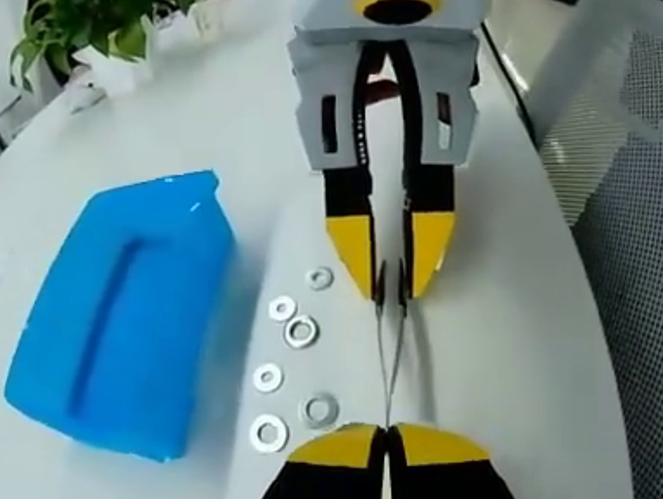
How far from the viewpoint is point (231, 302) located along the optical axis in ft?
0.711

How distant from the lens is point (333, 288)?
0.209m

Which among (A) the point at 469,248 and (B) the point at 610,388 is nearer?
(B) the point at 610,388

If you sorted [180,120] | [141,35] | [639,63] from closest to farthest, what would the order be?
[639,63]
[180,120]
[141,35]

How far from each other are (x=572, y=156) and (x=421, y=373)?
0.825 feet

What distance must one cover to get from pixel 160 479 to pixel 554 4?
16.173 feet

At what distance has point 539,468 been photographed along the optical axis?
12.2 cm

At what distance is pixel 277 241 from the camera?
0.792ft

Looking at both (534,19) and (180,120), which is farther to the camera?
(534,19)

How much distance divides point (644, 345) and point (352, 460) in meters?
0.198

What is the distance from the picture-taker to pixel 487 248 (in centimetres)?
20.5

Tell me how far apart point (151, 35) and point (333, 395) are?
632mm

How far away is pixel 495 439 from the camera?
0.450 feet

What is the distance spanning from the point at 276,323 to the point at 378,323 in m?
0.057

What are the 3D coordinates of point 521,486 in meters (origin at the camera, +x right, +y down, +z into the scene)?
(0.080, 0.104, 0.120)

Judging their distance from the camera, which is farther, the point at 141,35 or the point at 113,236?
the point at 141,35

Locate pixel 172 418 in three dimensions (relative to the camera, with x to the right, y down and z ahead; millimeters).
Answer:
(-81, 81, 155)

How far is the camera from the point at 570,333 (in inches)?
6.27

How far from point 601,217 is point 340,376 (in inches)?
9.56

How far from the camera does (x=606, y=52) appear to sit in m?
0.206

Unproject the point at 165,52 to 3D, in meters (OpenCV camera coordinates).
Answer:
(-0.412, -0.463, 0.720)

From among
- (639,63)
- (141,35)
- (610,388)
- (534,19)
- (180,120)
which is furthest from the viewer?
(534,19)

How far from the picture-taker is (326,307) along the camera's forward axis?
0.202m
